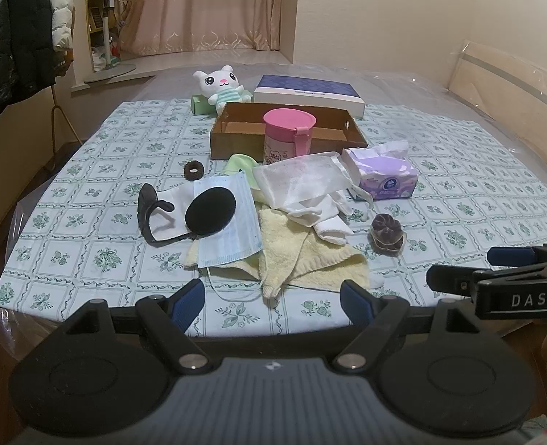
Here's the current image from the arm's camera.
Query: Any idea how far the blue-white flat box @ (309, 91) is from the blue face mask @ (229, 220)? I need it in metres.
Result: Best guess: 0.616m.
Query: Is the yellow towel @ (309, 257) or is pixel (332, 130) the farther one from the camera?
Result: Pixel (332, 130), I'd say.
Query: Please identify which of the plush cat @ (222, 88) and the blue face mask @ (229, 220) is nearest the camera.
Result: That's the blue face mask.
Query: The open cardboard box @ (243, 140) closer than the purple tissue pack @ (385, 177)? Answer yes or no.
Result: no
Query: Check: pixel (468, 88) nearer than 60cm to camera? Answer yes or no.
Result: no
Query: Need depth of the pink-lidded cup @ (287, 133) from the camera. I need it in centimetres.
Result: About 42.9cm from the camera.
